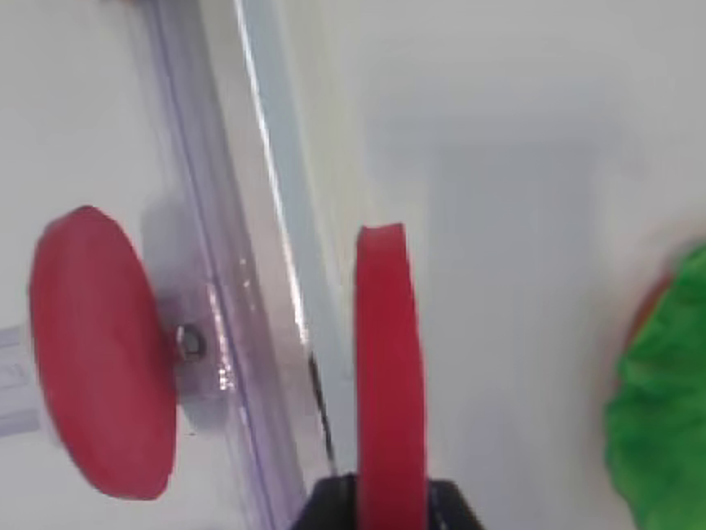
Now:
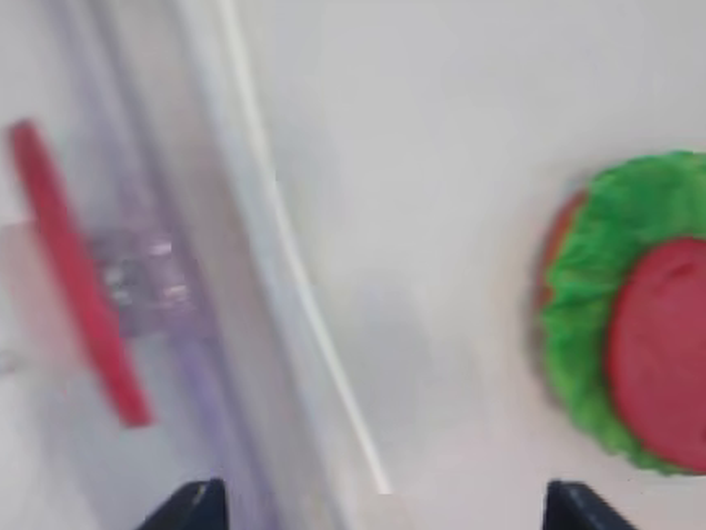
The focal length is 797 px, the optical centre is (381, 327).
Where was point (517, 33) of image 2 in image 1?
[608, 84]
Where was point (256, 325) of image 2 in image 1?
[304, 390]
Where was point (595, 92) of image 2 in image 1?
out of view
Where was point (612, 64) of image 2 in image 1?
out of view
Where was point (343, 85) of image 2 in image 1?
[403, 150]
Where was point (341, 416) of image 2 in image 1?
hidden
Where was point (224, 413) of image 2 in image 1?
[270, 472]
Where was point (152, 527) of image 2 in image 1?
on the gripper
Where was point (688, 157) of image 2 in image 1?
out of view
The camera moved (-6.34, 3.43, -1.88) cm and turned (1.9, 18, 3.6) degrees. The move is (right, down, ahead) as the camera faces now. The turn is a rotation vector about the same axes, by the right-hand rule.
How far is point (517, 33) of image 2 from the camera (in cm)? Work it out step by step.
Same point in image 1: (608, 84)
Lens distortion: small
With the camera's turn undone = (608, 84) rotated by (-1.9, -18, -3.6) degrees = (337, 115)
Shift in x = 337 - 517 = -180 px
Pixels from centre = 337 - 381 = -44 px
Depth = (focal length · move right - pixels from centre · move ahead) / shift = (797 · (-6.34) - (-44) · (-1.88)) / (-180) = (-5052.98 - 82.72) / (-180) = -5135.7 / (-180) = 28.5 cm
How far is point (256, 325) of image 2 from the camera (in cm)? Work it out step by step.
Same point in image 1: (304, 390)
Lens distortion: small
With the camera's turn undone = (304, 390) rotated by (-1.9, -18, -3.6) degrees = (39, 437)
Shift in x = 39 - 256 = -217 px
Pixels from centre = 39 - 381 = -342 px
Depth = (focal length · move right - pixels from centre · move ahead) / shift = (797 · (-6.34) - (-342) · (-1.88)) / (-217) = (-5052.98 - 642.96) / (-217) = -5695.94 / (-217) = 26.2 cm
